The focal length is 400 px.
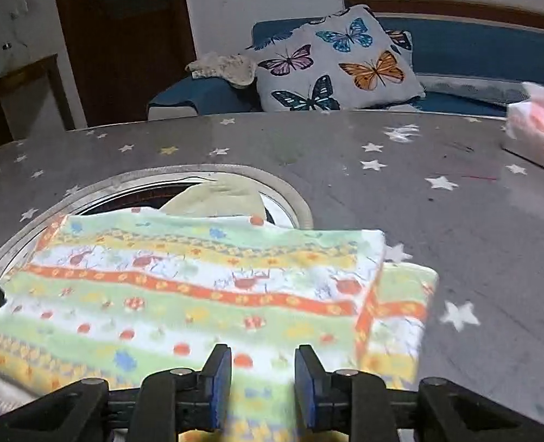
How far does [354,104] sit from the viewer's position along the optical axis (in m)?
1.431

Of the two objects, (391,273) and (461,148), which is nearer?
(391,273)

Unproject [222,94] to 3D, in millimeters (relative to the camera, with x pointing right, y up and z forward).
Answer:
(-182, 473, 1451)

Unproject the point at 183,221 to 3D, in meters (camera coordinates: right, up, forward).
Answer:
(-0.070, 0.000, 0.315)

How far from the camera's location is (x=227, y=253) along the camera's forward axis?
28.2cm

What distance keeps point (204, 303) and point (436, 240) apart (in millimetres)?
172

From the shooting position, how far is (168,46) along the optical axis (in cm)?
216.9

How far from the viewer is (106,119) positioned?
2.501 metres

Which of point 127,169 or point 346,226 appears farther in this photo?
point 127,169

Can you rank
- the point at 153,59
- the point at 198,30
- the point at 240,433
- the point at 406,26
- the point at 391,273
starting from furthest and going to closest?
the point at 153,59, the point at 198,30, the point at 406,26, the point at 391,273, the point at 240,433

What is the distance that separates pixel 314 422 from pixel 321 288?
0.437 feet

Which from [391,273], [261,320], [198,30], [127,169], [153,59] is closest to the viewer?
[261,320]

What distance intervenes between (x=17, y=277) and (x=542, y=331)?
387 millimetres

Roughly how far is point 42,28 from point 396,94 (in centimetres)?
220.6

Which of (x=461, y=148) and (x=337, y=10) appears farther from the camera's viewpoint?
(x=337, y=10)

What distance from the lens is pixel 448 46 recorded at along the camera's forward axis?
5.122ft

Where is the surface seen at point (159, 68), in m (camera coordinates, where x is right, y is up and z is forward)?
(-0.670, 0.933, 2.254)

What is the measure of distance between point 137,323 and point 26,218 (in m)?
0.280

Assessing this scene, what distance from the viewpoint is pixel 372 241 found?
9.96 inches

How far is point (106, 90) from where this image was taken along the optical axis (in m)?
2.416

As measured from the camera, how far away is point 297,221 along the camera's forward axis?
12.68 inches

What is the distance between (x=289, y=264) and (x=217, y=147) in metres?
0.271

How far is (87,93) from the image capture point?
233.3cm
